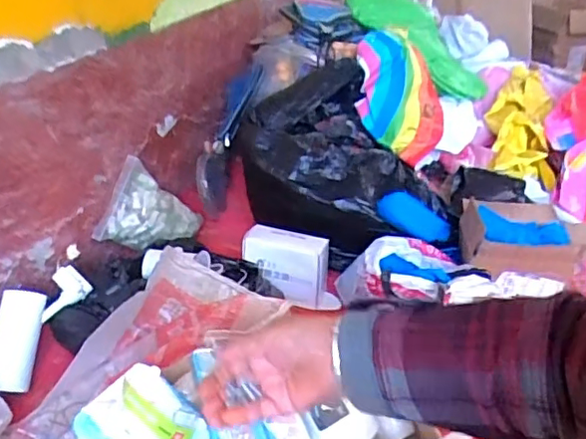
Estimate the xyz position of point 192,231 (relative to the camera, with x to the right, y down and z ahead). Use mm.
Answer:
(-271, 32, 1569)

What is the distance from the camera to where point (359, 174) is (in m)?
1.39

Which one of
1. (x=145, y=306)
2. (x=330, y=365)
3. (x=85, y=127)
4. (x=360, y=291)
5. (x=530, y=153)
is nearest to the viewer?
(x=330, y=365)

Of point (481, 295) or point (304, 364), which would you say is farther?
point (481, 295)

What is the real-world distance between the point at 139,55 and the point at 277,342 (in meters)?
1.15

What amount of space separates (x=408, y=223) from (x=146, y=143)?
2.321ft

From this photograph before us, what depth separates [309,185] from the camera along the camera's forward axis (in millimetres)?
1357

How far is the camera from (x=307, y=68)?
1.76m

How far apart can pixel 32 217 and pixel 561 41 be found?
1983 millimetres

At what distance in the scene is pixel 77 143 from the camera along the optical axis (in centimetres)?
128.4

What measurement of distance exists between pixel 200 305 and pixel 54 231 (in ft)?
1.36

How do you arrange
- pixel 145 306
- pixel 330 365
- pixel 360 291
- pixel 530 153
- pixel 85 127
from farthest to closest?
pixel 530 153 → pixel 85 127 → pixel 360 291 → pixel 145 306 → pixel 330 365

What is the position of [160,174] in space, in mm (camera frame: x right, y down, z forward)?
(-369, -125, 1615)

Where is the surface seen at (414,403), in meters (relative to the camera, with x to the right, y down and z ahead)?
(0.088, 0.134, 0.433)

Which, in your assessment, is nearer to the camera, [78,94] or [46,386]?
[46,386]

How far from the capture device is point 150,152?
1552mm

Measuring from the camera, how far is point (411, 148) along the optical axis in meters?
1.48

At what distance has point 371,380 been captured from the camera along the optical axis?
0.44 meters

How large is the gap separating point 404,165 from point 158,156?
656mm

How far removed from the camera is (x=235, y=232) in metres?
1.70

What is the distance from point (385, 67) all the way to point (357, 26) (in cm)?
34.9

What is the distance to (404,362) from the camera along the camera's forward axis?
0.42 metres

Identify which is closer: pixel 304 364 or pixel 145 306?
pixel 304 364
